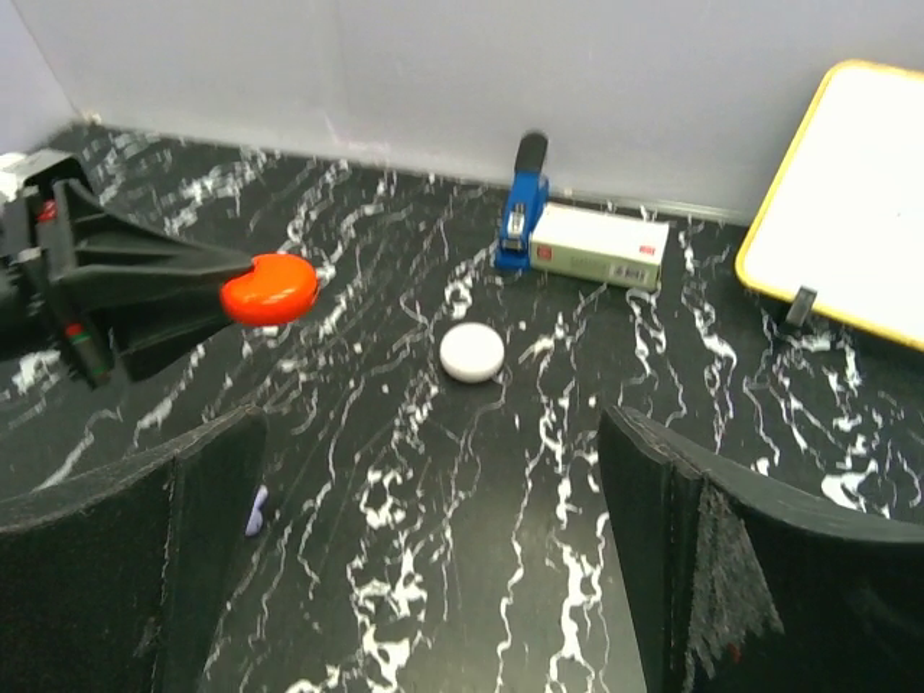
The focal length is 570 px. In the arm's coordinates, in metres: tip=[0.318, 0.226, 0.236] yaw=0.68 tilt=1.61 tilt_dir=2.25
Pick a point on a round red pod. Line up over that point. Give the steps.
Round red pod: at (277, 292)
Going straight down, the gripper lands at: (462, 647)
Offset right in the picture ≈ -0.084 m
Offset up in the picture ≈ 0.124 m
Picture right, in the arm's axes = (cos(yaw), sin(yaw)) = (cos(0.68), sin(0.68)) = (0.778, 0.629)
Picture up, in the arm's axes = (-sin(yaw), cos(yaw)) = (-0.629, 0.778)
Move = offset right · picture right + offset up · picture up = -0.084 · (0.778, 0.629) + 0.124 · (-0.629, 0.778) = (-0.143, 0.044) m
Target = tip + move = (0.318, 0.226) + (-0.143, 0.044) = (0.175, 0.270) m
Distance to move = √((-0.143)² + 0.044²) = 0.150 m
Lined up before the move (within 0.02 m)? 0.150 ≥ 0.02, so no
